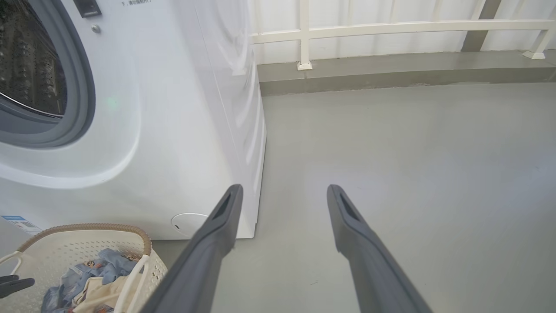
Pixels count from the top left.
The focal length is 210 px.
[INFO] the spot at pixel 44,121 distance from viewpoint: 317 millimeters
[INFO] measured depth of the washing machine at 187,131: 265 millimeters
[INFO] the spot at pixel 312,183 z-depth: 579 millimeters
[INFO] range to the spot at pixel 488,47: 990 millimeters
